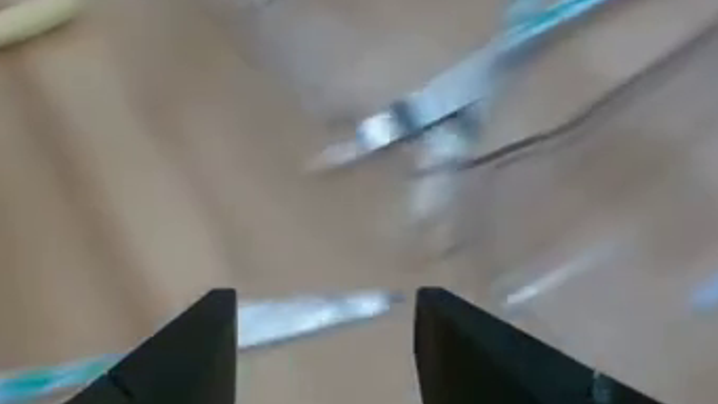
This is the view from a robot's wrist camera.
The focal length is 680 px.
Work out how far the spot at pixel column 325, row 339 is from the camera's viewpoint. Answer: 289 millimeters
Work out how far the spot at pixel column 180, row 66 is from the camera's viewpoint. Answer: 343 millimeters
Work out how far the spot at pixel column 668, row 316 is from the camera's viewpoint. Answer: 297 millimeters
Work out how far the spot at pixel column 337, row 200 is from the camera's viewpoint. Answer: 315 millimeters
